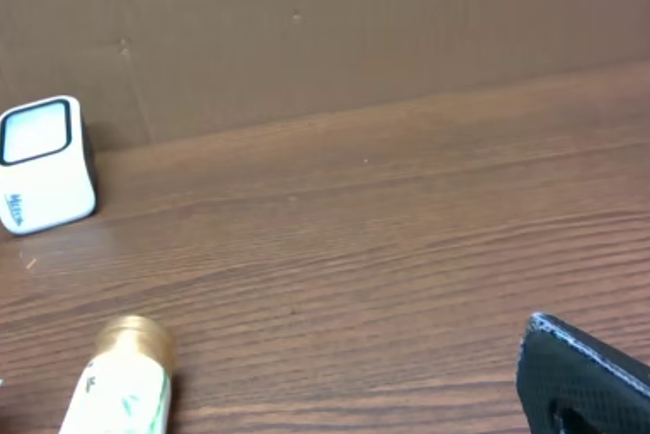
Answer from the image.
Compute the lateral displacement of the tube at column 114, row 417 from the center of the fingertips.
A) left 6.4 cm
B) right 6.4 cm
A

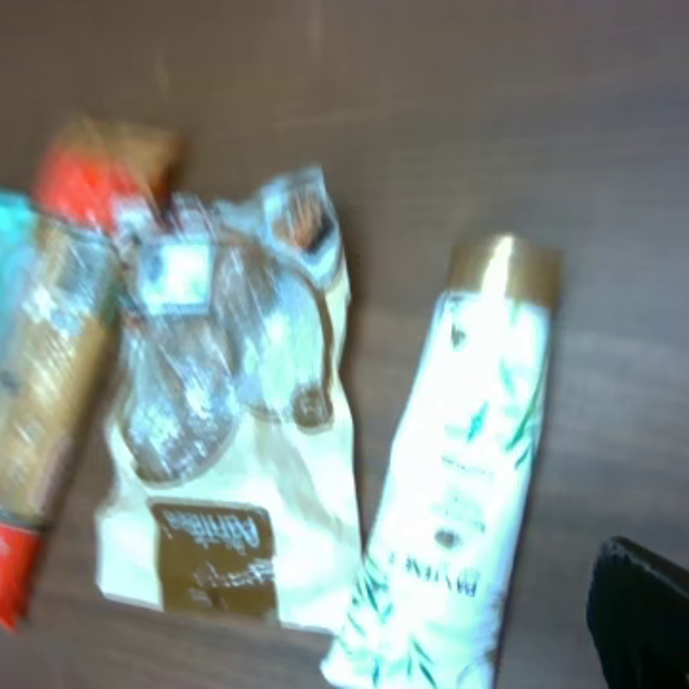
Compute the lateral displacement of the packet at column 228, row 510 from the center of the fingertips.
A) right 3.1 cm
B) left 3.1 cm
B

